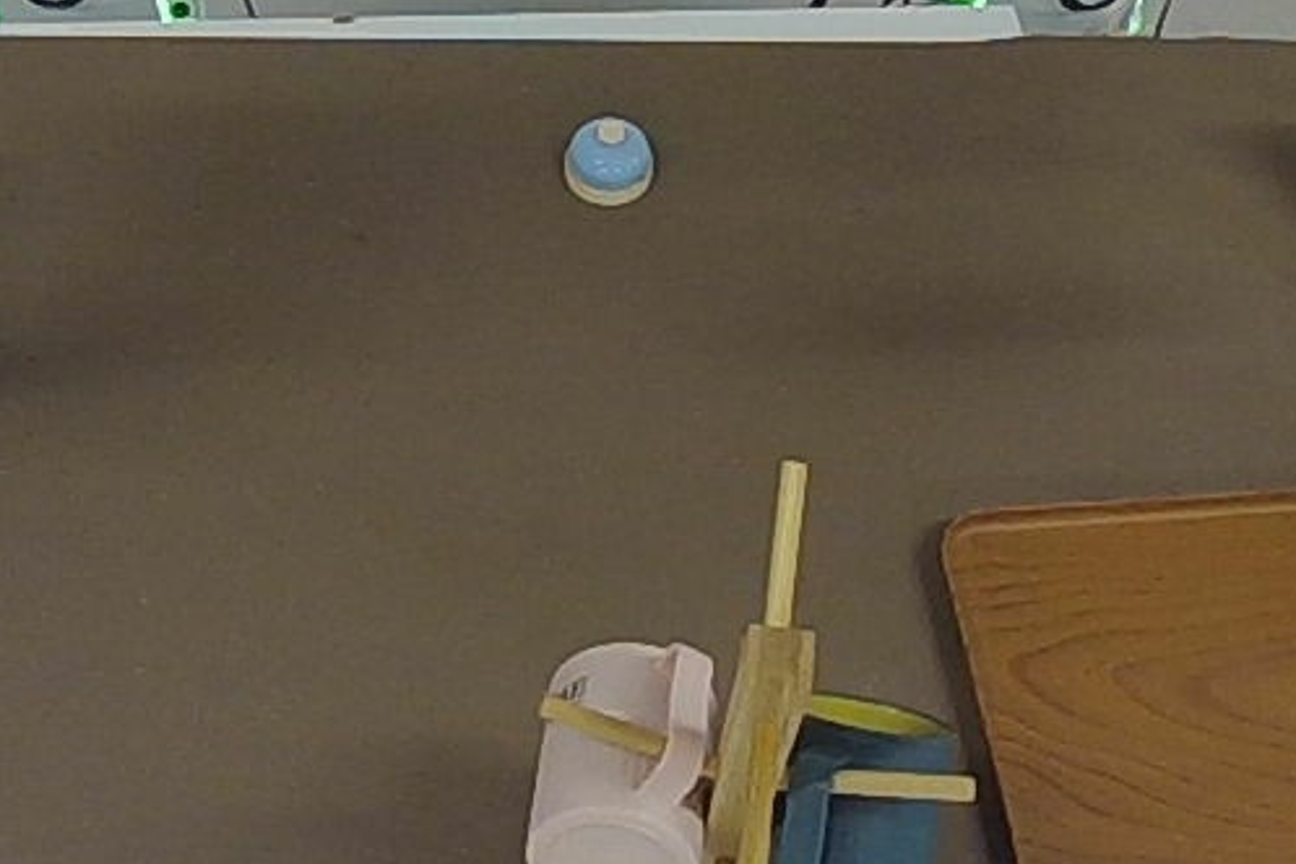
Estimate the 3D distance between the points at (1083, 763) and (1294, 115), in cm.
57.2
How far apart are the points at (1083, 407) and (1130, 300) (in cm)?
10.1
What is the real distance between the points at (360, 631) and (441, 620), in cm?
4.8
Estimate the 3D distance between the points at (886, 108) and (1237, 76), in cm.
27.4
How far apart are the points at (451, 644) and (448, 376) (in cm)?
19.2
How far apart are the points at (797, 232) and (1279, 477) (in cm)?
35.3
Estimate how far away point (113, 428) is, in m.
1.032
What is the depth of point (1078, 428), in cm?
104.3
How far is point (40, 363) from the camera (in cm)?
106.1
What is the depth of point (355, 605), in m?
0.963
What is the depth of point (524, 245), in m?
1.126
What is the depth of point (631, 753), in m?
0.690
